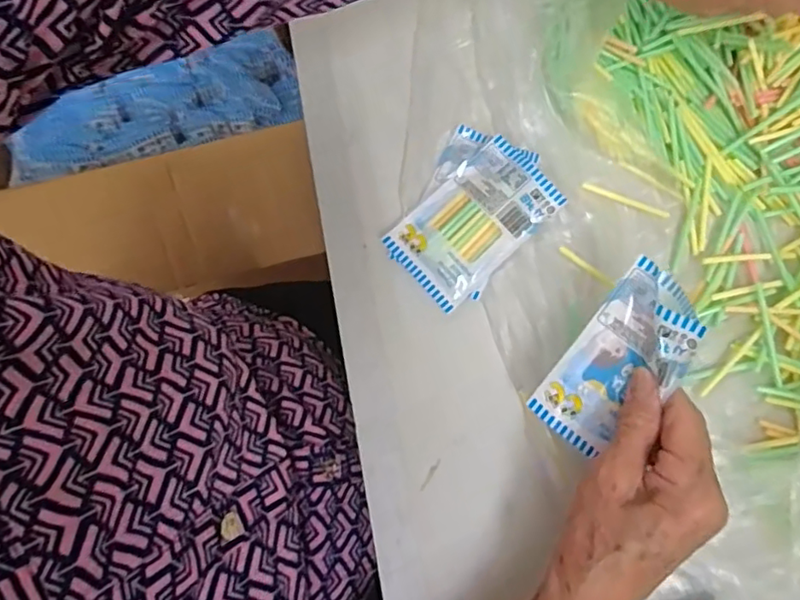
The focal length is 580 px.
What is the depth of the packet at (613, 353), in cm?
30.6
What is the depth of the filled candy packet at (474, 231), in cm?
37.4
